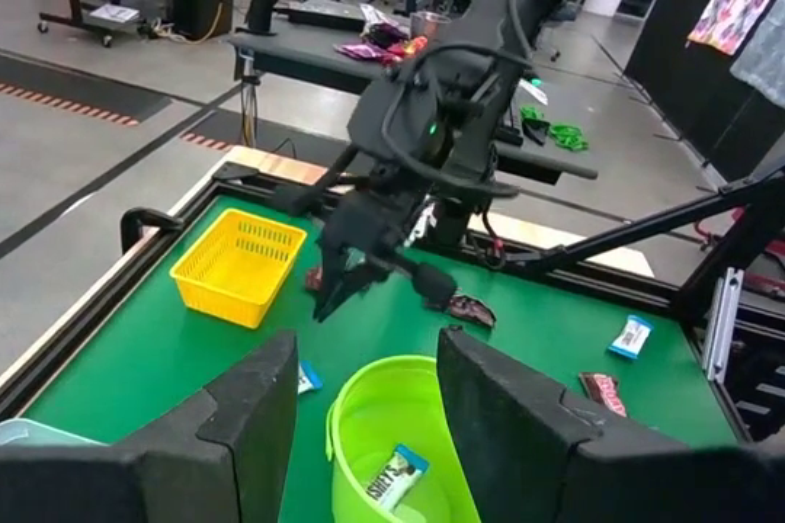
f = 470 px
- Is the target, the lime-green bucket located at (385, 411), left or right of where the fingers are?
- Right.
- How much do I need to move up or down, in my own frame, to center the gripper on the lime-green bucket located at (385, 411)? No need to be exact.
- Down by 208 millimeters.
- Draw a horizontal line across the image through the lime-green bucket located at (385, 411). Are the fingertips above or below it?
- Above.
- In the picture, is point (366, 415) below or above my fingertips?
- Below.
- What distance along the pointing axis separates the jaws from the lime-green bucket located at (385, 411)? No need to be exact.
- About 251 millimeters.
